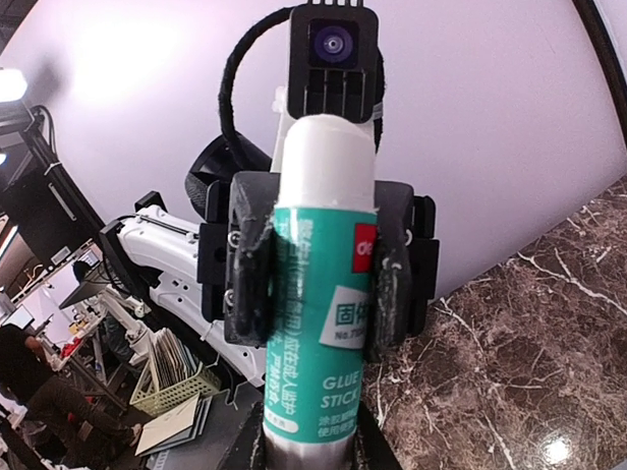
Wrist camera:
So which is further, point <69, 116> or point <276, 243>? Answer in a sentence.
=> That's point <69, 116>.
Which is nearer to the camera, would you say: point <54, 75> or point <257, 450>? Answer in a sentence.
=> Point <257, 450> is in front.
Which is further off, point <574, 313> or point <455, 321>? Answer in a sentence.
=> My answer is point <455, 321>.
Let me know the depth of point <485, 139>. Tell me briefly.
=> Maybe 52.1cm.
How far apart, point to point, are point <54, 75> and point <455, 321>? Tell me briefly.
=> Roughly 84.6cm in a straight line.
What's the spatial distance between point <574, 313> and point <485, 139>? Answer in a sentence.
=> They're about 31.0cm apart.
